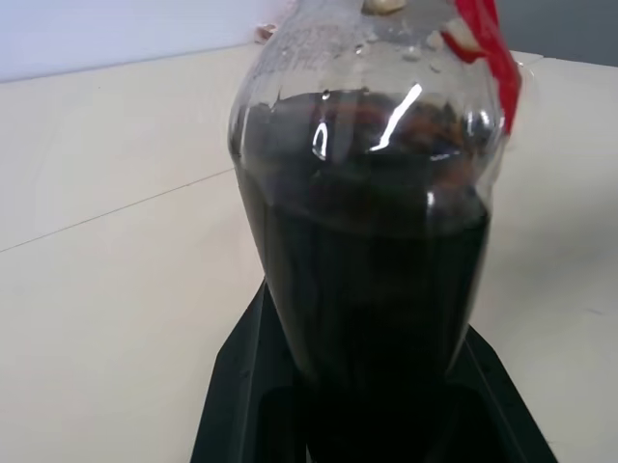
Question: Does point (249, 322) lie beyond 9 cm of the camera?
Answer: nope

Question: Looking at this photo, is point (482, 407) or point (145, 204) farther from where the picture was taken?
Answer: point (145, 204)

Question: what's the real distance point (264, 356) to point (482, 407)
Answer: roughly 3.7 cm

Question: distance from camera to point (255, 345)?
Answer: roughly 6.4 cm

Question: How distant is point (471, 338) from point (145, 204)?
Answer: roughly 22.6 cm

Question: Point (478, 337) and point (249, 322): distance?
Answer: roughly 4.4 cm

